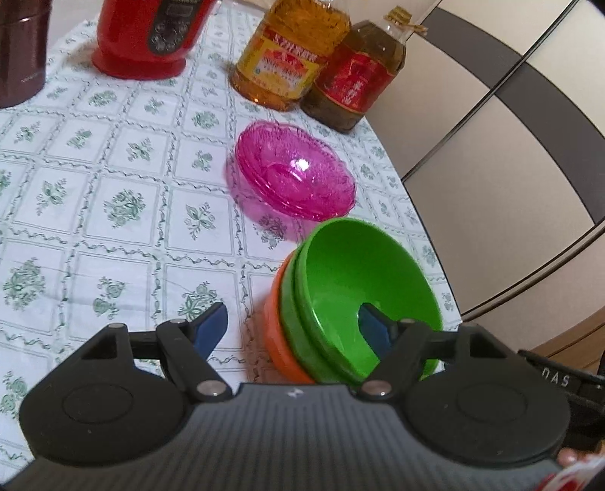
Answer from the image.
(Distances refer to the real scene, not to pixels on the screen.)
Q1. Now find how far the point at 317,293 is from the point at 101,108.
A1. 38.6 cm or so.

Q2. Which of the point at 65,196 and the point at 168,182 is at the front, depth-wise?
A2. That's the point at 65,196.

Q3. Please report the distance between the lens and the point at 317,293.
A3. About 25.1 cm from the camera.

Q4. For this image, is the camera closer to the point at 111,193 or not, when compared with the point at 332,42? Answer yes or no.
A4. Yes.

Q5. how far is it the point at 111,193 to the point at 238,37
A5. Roughly 74.2 cm.

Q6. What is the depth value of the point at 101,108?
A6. About 30.5 cm from the camera.

